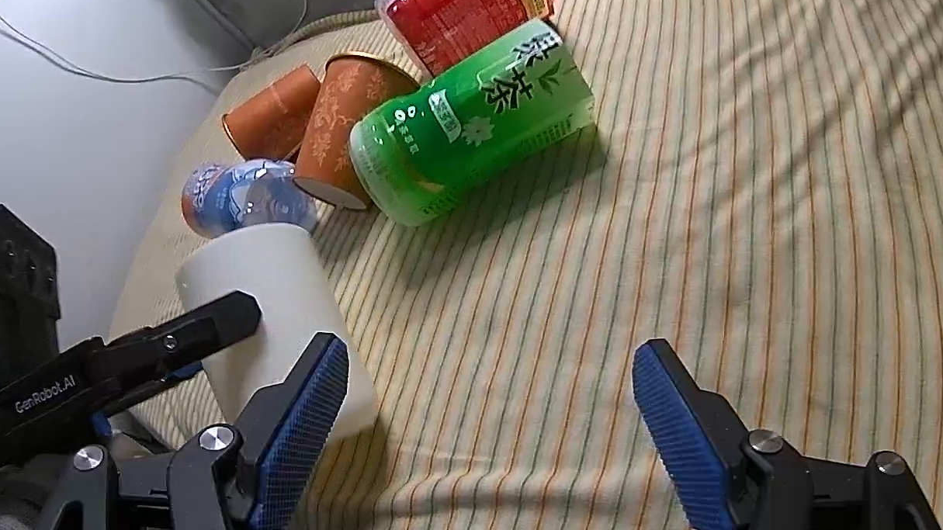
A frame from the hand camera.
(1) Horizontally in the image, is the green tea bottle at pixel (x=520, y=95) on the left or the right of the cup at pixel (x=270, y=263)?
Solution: right
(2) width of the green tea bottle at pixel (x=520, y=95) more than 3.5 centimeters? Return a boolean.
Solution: True
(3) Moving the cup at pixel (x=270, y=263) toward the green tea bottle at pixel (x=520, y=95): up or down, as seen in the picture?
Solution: up
